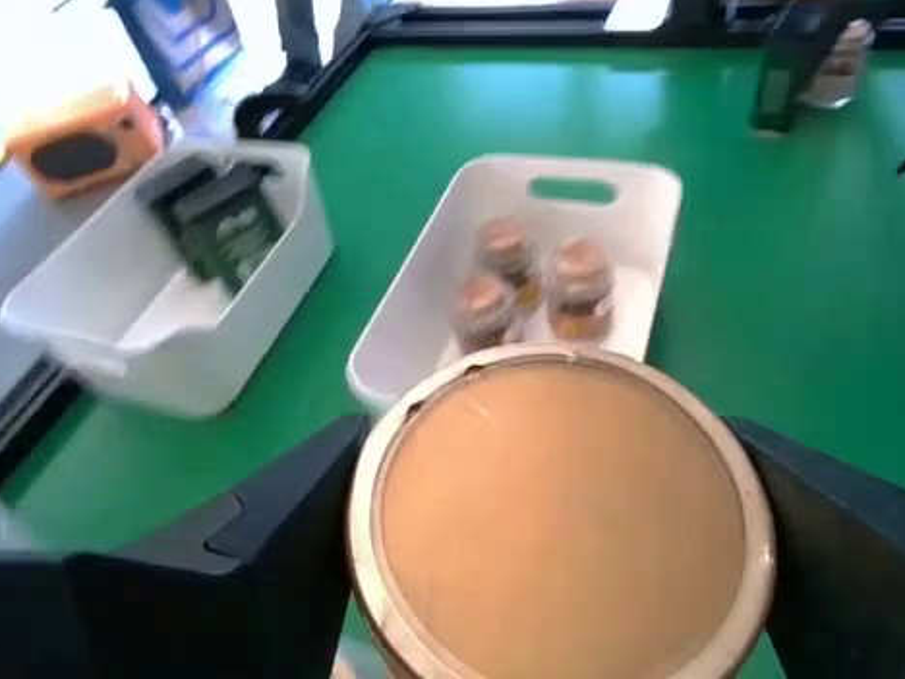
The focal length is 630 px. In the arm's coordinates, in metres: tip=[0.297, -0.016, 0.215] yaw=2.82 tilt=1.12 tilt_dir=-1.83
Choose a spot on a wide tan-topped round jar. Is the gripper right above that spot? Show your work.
Wide tan-topped round jar: pixel (559, 515)
Spot straight below the gripper: (527, 446)
Error right in the image ≈ 0.004 m
Error up in the image ≈ -0.022 m
Image right, in the arm's axes = (cos(yaw), sin(yaw)) = (cos(2.82), sin(2.82)) = (-0.949, 0.316)
Image up, in the arm's axes = (-sin(yaw), cos(yaw)) = (-0.316, -0.949)
Move = error right × image right + error up × image up = 0.004 × (-0.949, 0.316) + (-0.022) × (-0.316, -0.949) = (0.003, 0.022) m
Goal = tip + move = (0.297, -0.016) + (0.003, 0.022) = (0.300, 0.006) m
Length of the move = √(0.003² + 0.022²) = 0.022 m
Lined up (within 0.02 m)? 0.022 ≥ 0.02, so no
